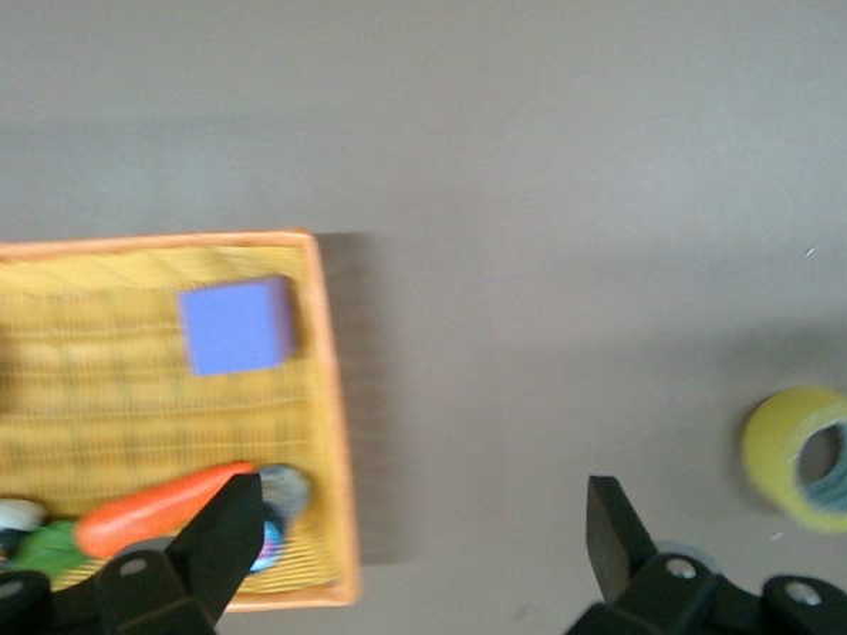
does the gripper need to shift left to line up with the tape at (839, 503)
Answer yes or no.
no
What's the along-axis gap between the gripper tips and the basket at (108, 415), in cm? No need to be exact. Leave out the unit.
28
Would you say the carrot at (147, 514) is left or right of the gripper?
left
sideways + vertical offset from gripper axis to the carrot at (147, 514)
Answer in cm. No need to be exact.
left: 24, then down: 13
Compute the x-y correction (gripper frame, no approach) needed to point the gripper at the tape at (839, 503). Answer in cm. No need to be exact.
right: 32, then down: 13
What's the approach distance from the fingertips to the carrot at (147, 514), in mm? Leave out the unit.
254
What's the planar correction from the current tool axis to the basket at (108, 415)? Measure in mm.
left: 280, then down: 58
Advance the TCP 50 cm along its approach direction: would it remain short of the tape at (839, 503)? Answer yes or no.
no
